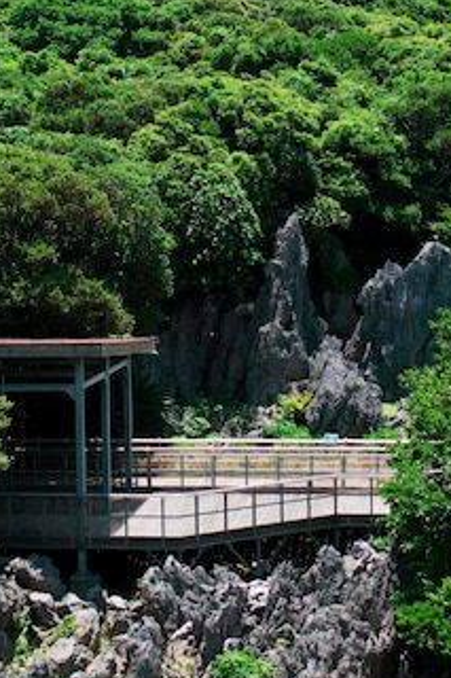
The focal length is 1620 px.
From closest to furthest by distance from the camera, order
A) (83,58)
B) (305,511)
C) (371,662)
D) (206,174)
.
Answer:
(371,662) → (305,511) → (206,174) → (83,58)

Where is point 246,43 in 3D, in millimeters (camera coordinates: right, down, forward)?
(575, -7982, 43497)

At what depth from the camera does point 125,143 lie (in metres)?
37.4

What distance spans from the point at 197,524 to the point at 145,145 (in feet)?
43.0

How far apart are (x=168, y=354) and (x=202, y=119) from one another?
6.22 m

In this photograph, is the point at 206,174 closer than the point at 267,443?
No

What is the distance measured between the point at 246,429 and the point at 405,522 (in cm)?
1314

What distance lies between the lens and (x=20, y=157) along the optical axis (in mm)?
31203

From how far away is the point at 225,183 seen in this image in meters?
35.8

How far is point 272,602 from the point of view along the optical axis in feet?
78.2

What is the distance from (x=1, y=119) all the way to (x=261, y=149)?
21.0ft

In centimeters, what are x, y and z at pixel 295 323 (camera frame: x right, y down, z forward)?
(156, -36, 3613)

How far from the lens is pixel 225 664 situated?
22338mm

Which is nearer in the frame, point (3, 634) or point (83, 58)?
point (3, 634)

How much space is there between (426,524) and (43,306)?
10.5m

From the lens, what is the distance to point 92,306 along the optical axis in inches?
1152

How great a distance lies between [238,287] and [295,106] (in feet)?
18.0

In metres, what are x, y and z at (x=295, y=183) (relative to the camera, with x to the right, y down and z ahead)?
(1.66, -3.71, 38.49)

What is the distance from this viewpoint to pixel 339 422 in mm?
33320

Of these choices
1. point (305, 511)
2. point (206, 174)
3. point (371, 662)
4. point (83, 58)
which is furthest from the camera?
point (83, 58)

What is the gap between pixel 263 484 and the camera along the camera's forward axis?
2749cm

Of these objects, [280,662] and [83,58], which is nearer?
[280,662]

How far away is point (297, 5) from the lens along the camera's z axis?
50302 mm
